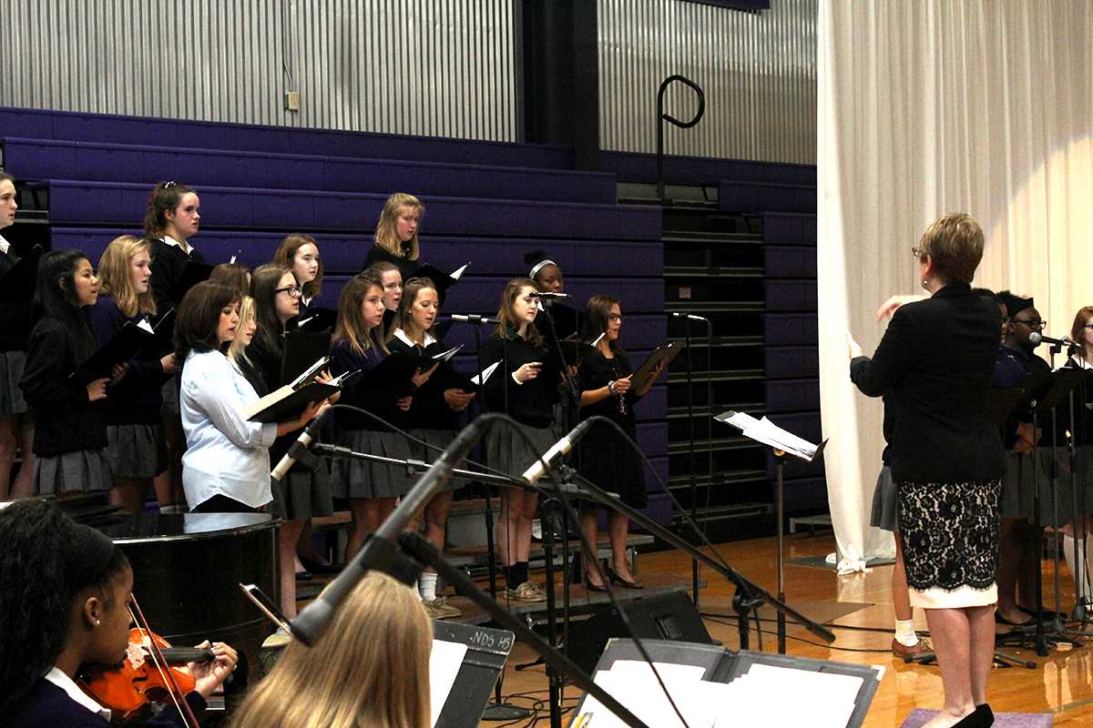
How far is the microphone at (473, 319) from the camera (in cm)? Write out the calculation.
Edge pixels: (449, 319), (497, 320)
True size across the line of sight ≈ 19.2 cm
Size in pixels = sqrt((497 - 449)^2 + (320 - 319)^2) = 48 px
Focal length ≈ 1310 px
Depth = focal length * true size / size in pixels = 1310 * 19.2 / 48 = 524.0 cm
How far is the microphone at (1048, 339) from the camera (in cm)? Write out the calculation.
Edge pixels: (1029, 336), (1072, 344)
True size across the line of sight ≈ 19.1 cm
Size in pixels = sqrt((1072 - 1029)^2 + (344 - 336)^2) = 44 px
Depth = focal length * true size / size in pixels = 1310 * 19.1 / 44 = 568.7 cm
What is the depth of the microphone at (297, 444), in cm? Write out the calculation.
Edge pixels: (330, 407), (273, 480)
True size across the line of sight ≈ 20.8 cm
Size in pixels = sqrt((330 - 273)^2 + (480 - 407)^2) = 93 px
Depth = focal length * true size / size in pixels = 1310 * 20.8 / 93 = 293.0 cm
